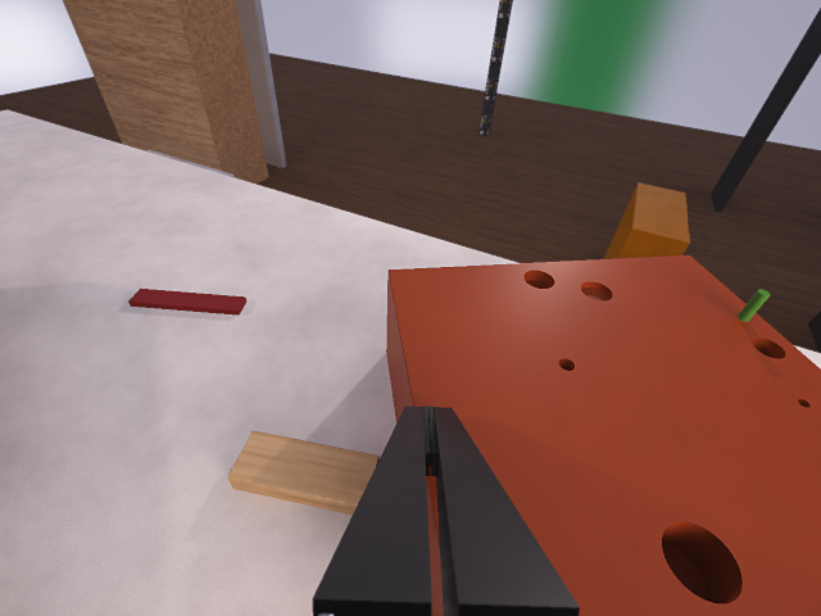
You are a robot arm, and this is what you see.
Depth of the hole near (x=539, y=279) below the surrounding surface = 0.3 in
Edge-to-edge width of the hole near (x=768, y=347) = 0.6 in
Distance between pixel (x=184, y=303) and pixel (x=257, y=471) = 6.2 in
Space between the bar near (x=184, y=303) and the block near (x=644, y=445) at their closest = 4.4 in
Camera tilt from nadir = 48 degrees
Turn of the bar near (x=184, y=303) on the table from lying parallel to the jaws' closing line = 2 degrees
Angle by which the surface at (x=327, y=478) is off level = 0 degrees
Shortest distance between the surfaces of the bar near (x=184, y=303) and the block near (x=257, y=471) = 4.3 in
